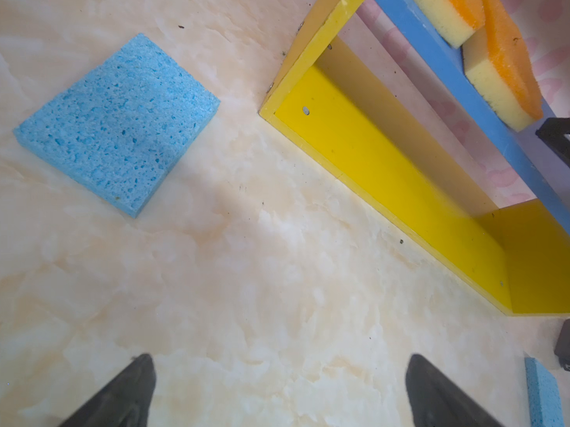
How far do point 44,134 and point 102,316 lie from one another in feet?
0.349

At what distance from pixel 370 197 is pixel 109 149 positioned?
0.265 m

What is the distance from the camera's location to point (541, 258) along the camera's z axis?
0.437 m

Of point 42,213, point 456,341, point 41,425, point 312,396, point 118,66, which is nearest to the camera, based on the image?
point 41,425

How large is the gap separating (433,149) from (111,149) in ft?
1.502

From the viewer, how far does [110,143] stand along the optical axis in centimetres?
16.9

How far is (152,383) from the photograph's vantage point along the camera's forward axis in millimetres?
92

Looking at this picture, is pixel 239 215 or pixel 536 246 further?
pixel 536 246

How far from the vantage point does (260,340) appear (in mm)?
200

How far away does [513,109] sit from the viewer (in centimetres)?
20.6

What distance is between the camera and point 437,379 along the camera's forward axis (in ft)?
0.255

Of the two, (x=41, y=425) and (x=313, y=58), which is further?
(x=313, y=58)

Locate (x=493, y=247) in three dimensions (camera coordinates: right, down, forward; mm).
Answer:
(361, 56, 463)

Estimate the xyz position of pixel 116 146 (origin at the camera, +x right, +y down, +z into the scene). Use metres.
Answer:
(-0.112, -0.041, 0.171)

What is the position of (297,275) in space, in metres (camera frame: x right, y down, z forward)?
(0.010, 0.053, 0.237)

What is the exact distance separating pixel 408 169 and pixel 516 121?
166 mm

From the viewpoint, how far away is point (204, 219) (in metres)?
0.204

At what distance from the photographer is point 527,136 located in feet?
0.794

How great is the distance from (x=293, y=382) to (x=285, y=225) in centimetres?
12.2

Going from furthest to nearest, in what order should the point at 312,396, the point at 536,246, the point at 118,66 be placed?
the point at 536,246
the point at 312,396
the point at 118,66

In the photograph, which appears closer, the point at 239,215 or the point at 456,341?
the point at 239,215

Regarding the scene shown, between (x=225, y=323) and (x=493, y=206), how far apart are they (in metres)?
0.568

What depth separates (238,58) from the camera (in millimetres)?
277
